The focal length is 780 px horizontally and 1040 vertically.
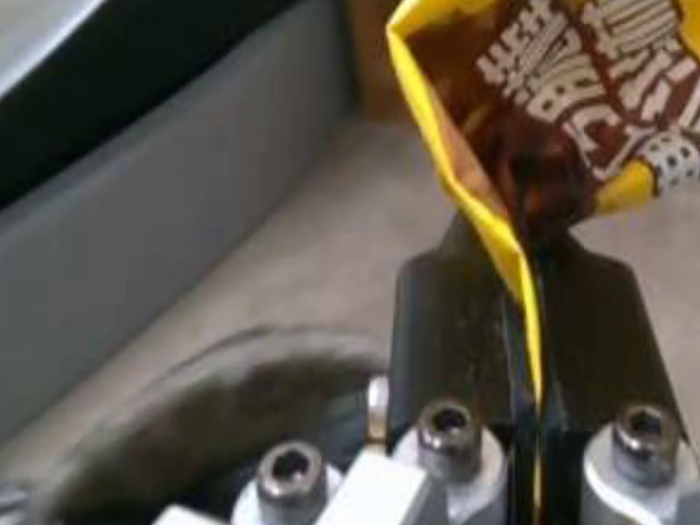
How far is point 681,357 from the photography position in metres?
0.798

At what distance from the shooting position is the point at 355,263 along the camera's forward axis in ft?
3.481

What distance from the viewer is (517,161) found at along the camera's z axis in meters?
0.126

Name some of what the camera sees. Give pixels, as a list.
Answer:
- yellow snack wrapper [605,21]

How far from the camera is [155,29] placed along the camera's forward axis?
3.275 feet

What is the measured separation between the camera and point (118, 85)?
3.209 ft

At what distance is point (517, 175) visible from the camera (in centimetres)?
12.6

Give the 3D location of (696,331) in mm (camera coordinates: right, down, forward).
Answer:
(384, 58, 821)

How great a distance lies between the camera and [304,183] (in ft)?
3.976

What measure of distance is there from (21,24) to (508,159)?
838mm

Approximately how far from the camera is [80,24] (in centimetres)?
89.1

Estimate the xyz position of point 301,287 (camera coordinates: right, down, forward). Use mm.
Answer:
(-62, 24, 1052)
